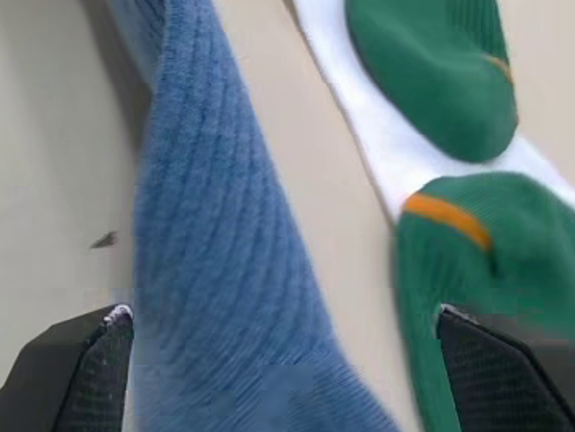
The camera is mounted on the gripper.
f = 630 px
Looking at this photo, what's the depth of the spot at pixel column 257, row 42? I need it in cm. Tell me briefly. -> Around 21.1 cm.
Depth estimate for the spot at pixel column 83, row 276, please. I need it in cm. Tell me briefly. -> 13.5 cm.
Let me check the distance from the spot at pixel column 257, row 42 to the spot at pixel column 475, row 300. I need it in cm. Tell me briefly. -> That's roughly 10.7 cm.
